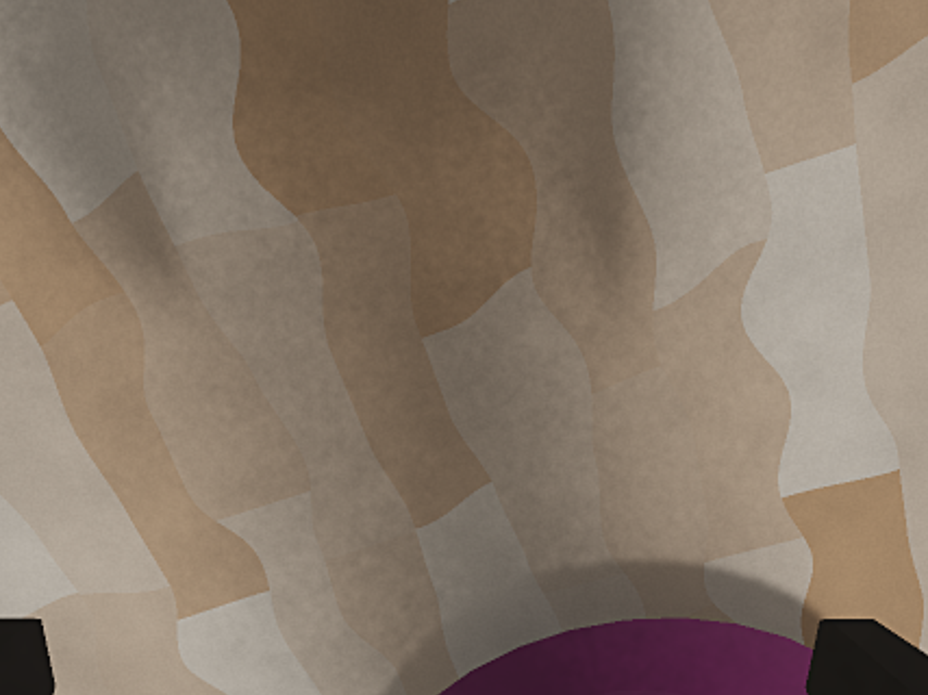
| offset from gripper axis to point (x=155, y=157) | 6.2 cm left / 6.3 cm up |
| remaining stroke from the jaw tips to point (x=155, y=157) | 8.9 cm |
